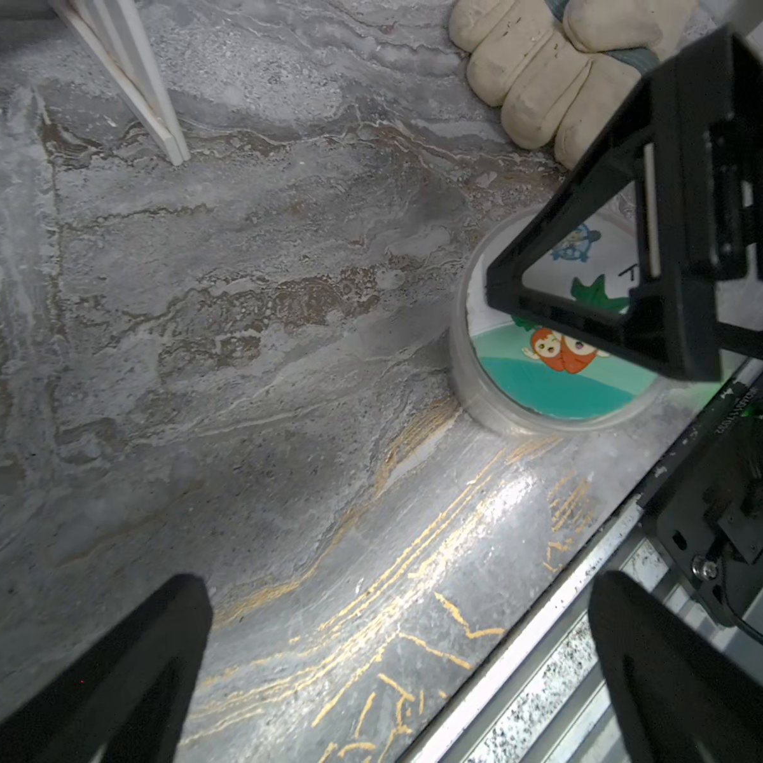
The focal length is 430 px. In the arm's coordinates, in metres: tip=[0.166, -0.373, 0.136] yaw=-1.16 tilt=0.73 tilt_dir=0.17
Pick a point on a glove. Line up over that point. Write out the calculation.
Glove: at (538, 70)
Going straight down, the gripper lands at: (348, 527)
Offset right in the picture ~ 0.116 m
Offset up in the picture ~ 0.264 m
Picture right, in the arm's axes = (cos(yaw), sin(yaw)) = (cos(-1.16), sin(-1.16)) = (0.399, -0.917)
Picture up, in the arm's axes = (-sin(yaw), cos(yaw)) = (0.917, 0.399)
Move = offset right * picture right + offset up * picture up = 0.116 * (0.399, -0.917) + 0.264 * (0.917, 0.399) = (0.288, -0.001) m
New position = tip + move = (0.166, -0.373) + (0.288, -0.001) = (0.454, -0.374) m
Distance to move = sqrt(0.288**2 + (-0.001)**2) = 0.288 m
Already lined up (within 0.02 m)? 0.288 >= 0.02, so no
